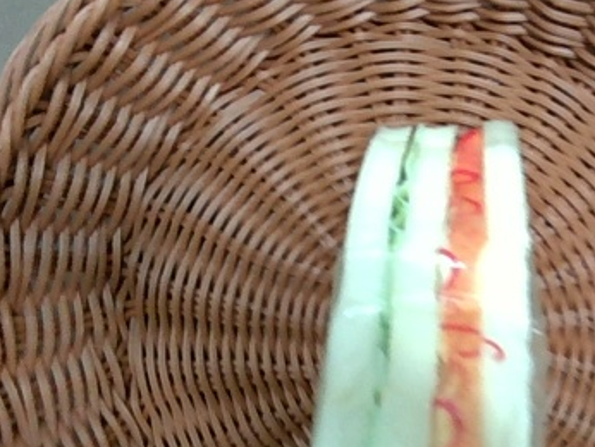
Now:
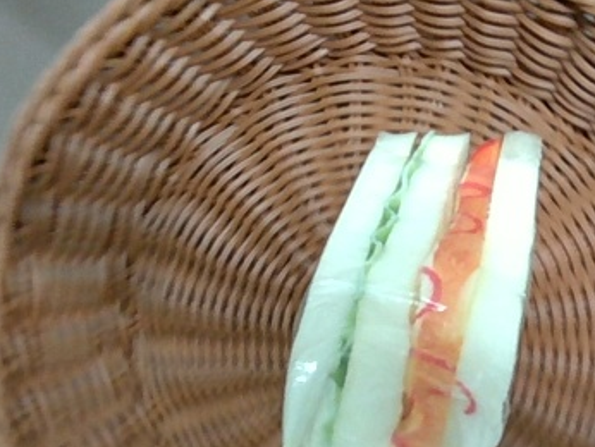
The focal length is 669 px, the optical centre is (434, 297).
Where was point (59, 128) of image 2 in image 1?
[60, 74]
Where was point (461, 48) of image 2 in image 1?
[522, 23]
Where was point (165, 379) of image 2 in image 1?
[159, 374]
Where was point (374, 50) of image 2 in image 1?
[422, 18]
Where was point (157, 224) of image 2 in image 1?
[163, 197]
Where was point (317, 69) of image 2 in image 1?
[357, 34]
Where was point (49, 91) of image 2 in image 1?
[51, 29]
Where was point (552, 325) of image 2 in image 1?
out of view
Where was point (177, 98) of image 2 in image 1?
[198, 53]
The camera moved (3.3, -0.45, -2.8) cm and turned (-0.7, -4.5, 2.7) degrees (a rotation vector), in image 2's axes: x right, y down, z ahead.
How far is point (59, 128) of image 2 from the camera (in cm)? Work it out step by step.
Match in image 1: (60, 74)
Lens distortion: small
Without the rotation = (60, 74) rotated by (0.7, 4.5, -2.7) degrees = (115, 90)
Parallax in x = 115 - 59 = 56 px
Pixels from centre = 115 - 434 = -319 px
Depth = (focal length * move right - pixels from centre * move ahead) / parallax = (669 * 3.3 - (-319) * (-2.8)) / 56 = (2207.7 - 893.2) / 56 = 1314.5 / 56 = 23.5 cm
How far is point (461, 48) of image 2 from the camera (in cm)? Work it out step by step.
Match in image 1: (522, 23)
Lens distortion: small
Without the rotation = (522, 23) rotated by (0.7, 4.5, -2.7) degrees = (563, 5)
Parallax in x = 563 - 461 = 102 px
Pixels from centre = 563 - 434 = 129 px
Depth = (focal length * move right - pixels from centre * move ahead) / parallax = (669 * 3.3 - 129 * (-2.8)) / 102 = (2207.7 - (-361.2)) / 102 = 2568.9 / 102 = 25.2 cm
